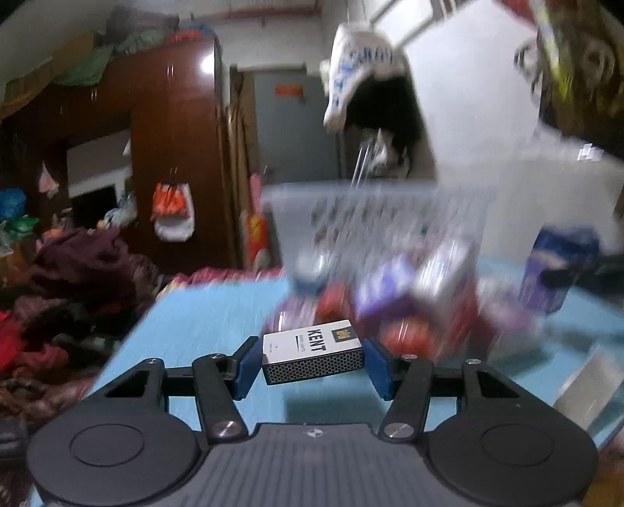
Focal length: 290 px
In this photo, of the dark wardrobe at [156, 156] and the blue table at [203, 320], the one closer to the camera is the blue table.
The range from the camera to the white KENT box at [312, 351] is 15 cm.
The vector from the white KENT box at [312, 351] to the dark wardrobe at [156, 156] has a length of 247 cm.
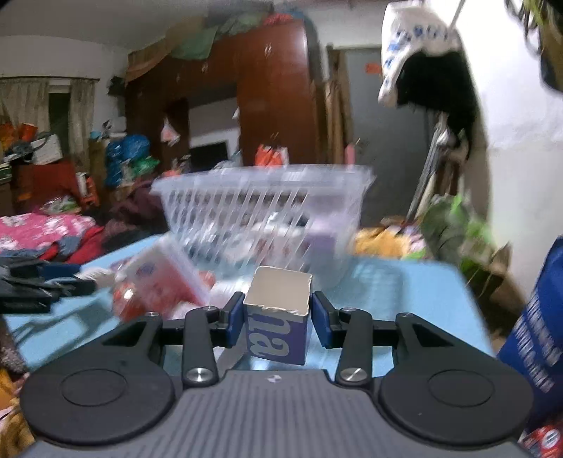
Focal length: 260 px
In this photo, of the basket at [264, 215] and the open purple carton at [278, 326], the one closer to the camera is the open purple carton.
The range from the camera to pixel [420, 117] is 215 cm.
The vector from the open purple carton at [278, 326] to the table at [405, 285] has a length of 22 cm.
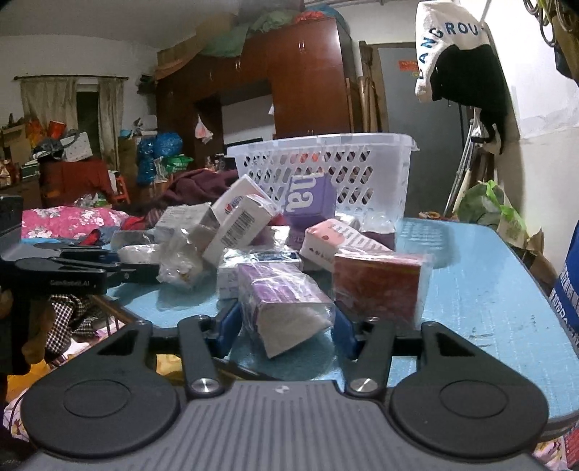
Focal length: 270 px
In this photo, of pixel [410, 35] and the red box at [376, 283], the one closer to the camera is the red box at [376, 283].
The range from the camera to pixel [314, 10] is 202 cm.
The vector from pixel [314, 10] to the red box at [376, 283] has a length of 307 cm.
